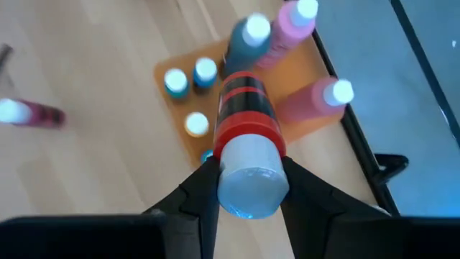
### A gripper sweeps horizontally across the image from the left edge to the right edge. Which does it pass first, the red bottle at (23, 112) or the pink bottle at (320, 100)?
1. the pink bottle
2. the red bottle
2

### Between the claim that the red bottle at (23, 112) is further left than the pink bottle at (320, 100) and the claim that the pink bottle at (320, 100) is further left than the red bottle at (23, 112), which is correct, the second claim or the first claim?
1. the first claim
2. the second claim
1

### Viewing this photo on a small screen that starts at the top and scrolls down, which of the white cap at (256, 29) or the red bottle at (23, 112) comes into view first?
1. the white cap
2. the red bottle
1

